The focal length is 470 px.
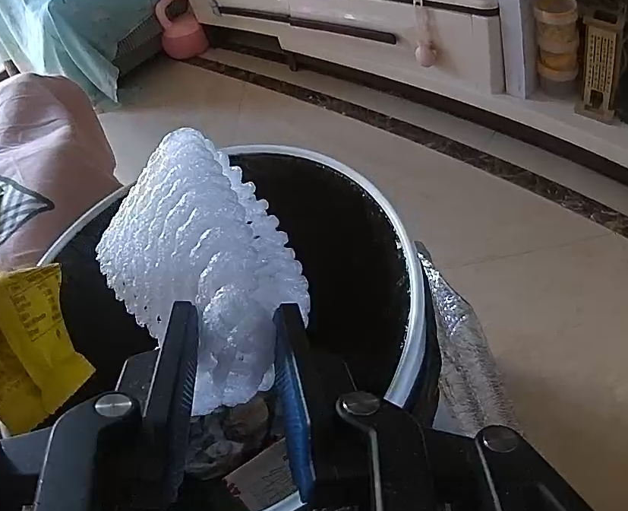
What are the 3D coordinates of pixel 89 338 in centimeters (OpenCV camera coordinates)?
(-12.3, 5.0, 23.9)

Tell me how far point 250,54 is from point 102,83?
1.714 feet

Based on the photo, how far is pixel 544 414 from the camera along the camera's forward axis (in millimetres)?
570

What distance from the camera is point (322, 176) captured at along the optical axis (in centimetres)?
22.7

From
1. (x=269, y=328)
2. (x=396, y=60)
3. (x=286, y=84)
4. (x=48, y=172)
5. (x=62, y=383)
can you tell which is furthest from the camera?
(x=286, y=84)

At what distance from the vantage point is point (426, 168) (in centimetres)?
93.5

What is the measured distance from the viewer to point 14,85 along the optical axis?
20.29 inches

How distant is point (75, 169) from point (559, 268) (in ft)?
2.353

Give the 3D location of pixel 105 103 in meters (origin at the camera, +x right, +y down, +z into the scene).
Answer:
(-0.724, -0.530, 1.462)

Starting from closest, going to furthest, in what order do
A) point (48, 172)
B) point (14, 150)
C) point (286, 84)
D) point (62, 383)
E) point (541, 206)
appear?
point (62, 383), point (48, 172), point (14, 150), point (541, 206), point (286, 84)

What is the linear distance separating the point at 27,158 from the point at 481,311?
0.648 meters

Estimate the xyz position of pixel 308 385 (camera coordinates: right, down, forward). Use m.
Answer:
(0.000, 0.026, 0.092)

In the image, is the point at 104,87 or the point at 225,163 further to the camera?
the point at 104,87

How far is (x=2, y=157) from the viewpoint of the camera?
0.380 m

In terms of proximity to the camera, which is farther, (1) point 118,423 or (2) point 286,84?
(2) point 286,84

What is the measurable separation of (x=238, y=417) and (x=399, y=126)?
0.904 metres

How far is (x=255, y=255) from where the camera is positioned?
117 mm

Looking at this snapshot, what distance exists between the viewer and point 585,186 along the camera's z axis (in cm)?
79.7

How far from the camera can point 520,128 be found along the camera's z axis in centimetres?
88.3

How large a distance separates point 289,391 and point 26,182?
342 millimetres

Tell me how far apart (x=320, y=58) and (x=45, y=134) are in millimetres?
904

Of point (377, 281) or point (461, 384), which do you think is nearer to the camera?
point (377, 281)

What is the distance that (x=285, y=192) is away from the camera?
0.248 m
